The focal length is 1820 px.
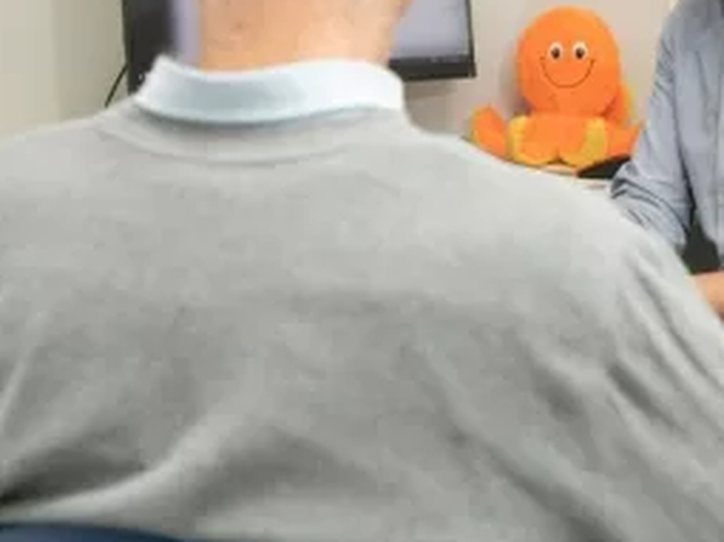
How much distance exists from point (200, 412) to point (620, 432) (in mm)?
216

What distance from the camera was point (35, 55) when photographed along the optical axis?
3.12 metres

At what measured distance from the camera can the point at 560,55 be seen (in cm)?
294

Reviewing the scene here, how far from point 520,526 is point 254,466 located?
14 cm

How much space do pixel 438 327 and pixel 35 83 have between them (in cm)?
232

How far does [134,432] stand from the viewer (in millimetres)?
950

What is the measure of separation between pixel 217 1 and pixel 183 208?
152 millimetres

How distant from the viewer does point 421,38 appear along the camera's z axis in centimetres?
294

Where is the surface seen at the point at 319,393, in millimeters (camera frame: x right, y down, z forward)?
(-21, 62, 919)

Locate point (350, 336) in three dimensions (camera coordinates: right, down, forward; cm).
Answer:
(-1, 3, 92)

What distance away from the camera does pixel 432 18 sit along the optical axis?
2936 millimetres

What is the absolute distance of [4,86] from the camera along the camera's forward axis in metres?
3.13

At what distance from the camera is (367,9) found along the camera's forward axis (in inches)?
40.4

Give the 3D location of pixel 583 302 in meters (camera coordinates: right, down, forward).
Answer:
(0.11, 0.02, 0.92)

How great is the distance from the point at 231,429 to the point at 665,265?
245 mm

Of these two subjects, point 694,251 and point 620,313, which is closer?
point 620,313

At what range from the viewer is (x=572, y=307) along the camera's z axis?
917mm

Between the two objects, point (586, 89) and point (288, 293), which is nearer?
point (288, 293)

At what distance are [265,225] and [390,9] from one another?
183mm

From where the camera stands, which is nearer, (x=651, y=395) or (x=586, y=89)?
(x=651, y=395)

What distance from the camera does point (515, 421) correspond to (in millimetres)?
929
